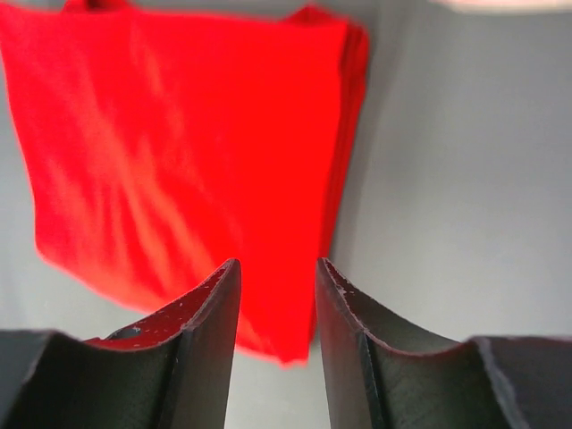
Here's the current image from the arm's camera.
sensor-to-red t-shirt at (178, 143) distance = 21 centimeters
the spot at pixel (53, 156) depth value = 26 centimeters
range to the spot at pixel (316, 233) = 20 centimeters
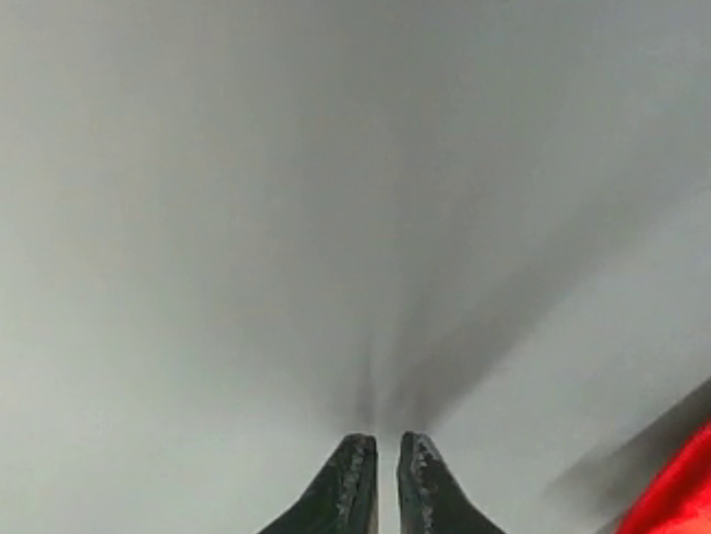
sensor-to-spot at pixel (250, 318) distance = 15 centimeters
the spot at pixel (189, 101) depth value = 13 centimeters
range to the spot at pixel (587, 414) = 15 centimeters
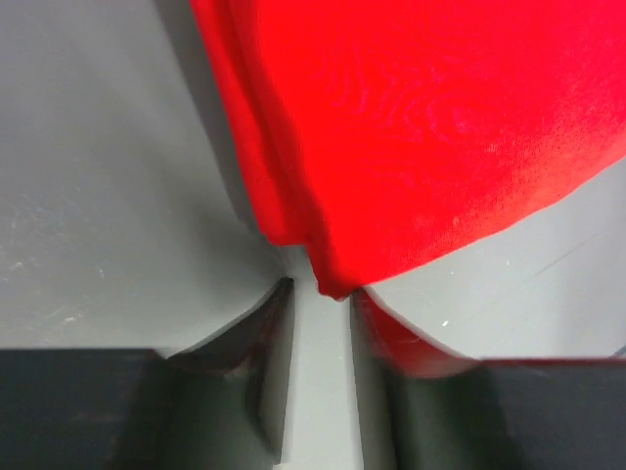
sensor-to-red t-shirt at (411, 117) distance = 12 centimeters
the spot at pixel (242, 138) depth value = 11 centimeters
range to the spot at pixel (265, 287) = 15 centimeters
